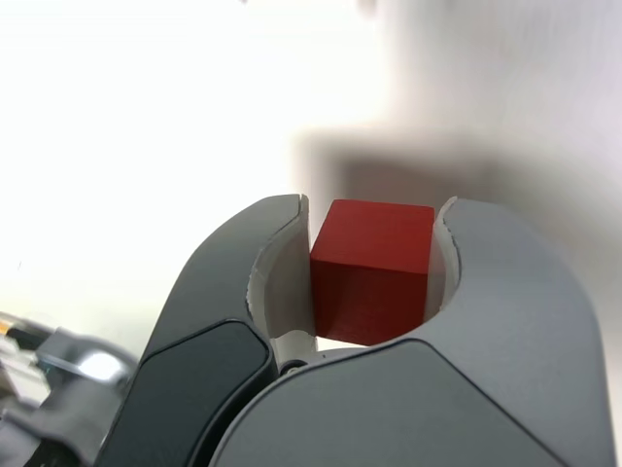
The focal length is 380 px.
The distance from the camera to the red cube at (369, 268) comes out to 11.2cm.
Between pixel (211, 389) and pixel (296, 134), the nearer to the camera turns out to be pixel (211, 389).
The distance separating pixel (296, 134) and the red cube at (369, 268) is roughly 9.5cm.
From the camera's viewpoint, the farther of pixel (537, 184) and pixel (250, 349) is pixel (537, 184).
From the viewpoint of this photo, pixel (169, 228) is 24.6cm away.
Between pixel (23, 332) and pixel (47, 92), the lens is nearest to pixel (47, 92).
